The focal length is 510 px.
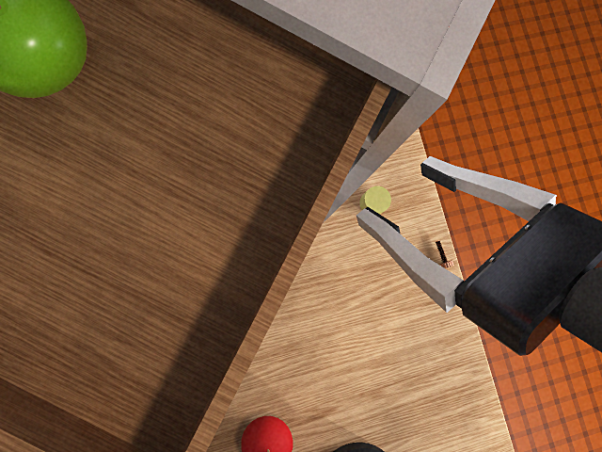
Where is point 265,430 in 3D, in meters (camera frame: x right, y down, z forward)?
(-0.040, 0.235, 0.585)

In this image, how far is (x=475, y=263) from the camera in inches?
59.11

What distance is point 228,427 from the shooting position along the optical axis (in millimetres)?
630

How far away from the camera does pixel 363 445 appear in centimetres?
62.4

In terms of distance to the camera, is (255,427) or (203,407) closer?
(203,407)

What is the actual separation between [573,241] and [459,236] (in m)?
1.243

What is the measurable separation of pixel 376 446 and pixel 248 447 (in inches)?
6.53

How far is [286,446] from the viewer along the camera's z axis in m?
0.586

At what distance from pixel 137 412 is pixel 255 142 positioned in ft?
0.543

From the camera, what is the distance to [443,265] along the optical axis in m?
0.673

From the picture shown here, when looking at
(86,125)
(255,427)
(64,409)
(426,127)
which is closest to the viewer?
(64,409)

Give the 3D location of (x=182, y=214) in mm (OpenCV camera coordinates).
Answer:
(-68, -7, 295)

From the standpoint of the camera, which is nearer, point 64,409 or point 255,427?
point 64,409

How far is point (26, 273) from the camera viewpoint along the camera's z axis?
281 mm

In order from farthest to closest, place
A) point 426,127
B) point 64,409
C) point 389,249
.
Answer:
point 426,127 → point 389,249 → point 64,409

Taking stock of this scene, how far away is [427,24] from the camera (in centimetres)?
23.5

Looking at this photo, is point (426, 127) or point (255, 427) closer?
point (255, 427)

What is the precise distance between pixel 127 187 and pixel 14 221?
0.208ft

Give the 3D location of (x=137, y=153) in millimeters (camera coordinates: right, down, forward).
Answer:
(-95, -42, 297)

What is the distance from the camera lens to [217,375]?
0.284 m

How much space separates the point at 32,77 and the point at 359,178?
0.225 metres

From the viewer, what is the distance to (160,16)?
0.311m

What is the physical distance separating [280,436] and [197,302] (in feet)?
1.179
